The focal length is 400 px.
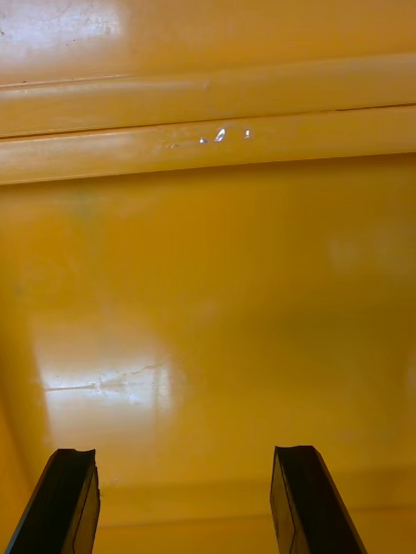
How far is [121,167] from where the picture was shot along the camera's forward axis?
13.5 cm

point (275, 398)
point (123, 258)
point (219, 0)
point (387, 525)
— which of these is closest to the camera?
point (219, 0)

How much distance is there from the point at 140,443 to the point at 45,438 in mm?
65

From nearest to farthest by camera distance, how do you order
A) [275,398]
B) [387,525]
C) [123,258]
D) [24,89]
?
[24,89] → [123,258] → [275,398] → [387,525]

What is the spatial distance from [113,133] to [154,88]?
0.065 ft

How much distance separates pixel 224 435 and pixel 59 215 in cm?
17.7

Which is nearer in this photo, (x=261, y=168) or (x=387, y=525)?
(x=261, y=168)

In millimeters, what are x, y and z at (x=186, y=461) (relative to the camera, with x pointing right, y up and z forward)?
(-15, -129, 275)

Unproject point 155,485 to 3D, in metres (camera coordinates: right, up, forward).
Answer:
(-0.038, -0.151, 0.283)

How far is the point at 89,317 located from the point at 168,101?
14.1 cm

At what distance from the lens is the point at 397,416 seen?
0.27m

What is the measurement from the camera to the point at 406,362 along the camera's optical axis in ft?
0.82

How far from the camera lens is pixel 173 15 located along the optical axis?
6.80 inches

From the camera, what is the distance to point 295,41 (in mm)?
179

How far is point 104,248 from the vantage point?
212mm

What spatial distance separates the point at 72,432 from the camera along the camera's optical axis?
0.26 m

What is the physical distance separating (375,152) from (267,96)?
42mm

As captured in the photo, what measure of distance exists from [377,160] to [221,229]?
0.09 meters

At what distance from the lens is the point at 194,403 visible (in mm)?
255

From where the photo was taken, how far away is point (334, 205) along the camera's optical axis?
0.687 ft

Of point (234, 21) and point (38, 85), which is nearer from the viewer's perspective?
point (38, 85)

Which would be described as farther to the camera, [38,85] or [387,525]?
[387,525]

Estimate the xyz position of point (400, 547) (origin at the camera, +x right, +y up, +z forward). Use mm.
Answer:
(135, -191, 281)
